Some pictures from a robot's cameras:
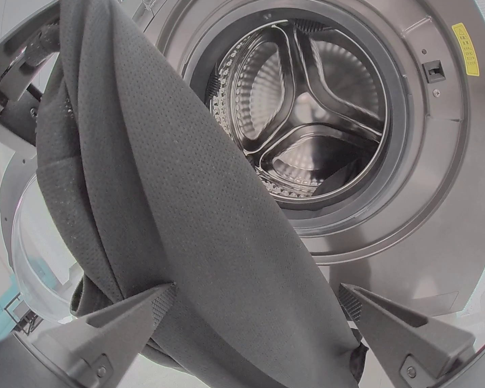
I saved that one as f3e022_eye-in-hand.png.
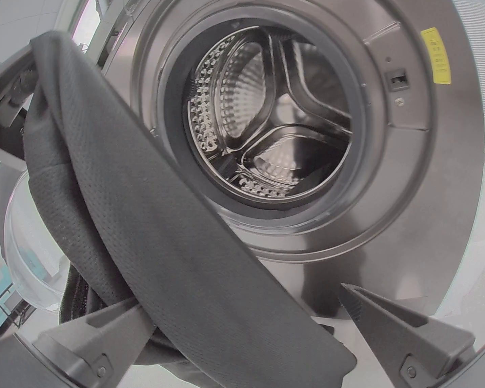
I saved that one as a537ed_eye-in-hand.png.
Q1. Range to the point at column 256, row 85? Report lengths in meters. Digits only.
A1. 0.442

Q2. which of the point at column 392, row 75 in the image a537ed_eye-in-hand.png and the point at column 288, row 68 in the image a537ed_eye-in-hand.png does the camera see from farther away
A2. point at column 288, row 68 in the image a537ed_eye-in-hand.png

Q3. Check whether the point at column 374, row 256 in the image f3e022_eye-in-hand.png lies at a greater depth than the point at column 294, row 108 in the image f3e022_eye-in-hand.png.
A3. No

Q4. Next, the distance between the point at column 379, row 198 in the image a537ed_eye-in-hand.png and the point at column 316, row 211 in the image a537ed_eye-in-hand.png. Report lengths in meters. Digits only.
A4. 0.083

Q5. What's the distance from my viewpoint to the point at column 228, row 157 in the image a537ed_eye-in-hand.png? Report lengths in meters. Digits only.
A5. 0.569

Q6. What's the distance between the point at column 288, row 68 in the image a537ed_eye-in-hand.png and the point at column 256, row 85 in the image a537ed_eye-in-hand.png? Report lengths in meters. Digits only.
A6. 0.102

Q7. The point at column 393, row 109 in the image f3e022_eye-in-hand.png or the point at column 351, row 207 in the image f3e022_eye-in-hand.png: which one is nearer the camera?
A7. point at column 393, row 109 in the image f3e022_eye-in-hand.png

